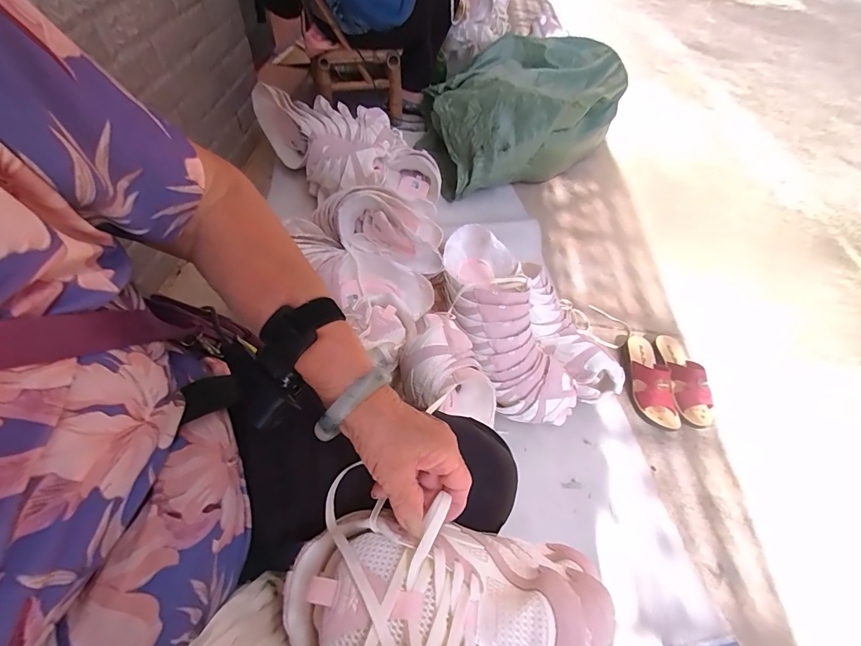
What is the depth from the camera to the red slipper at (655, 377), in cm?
88.3
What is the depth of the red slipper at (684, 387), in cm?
90.1
